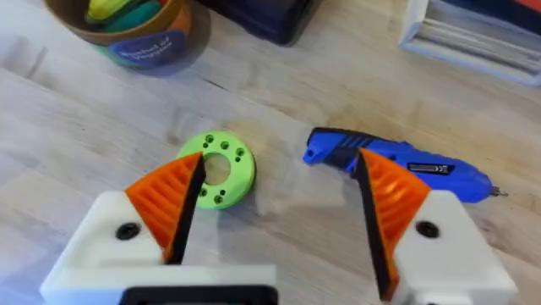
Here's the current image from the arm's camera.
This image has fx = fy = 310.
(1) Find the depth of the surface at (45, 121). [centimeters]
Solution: 37cm, roughly.
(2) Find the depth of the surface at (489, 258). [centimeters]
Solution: 11cm, roughly.
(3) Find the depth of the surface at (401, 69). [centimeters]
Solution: 39cm, roughly.
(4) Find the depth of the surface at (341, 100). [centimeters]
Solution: 38cm, roughly.
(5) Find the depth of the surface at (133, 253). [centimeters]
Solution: 11cm, roughly.
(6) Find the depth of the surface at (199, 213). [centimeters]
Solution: 35cm, roughly.
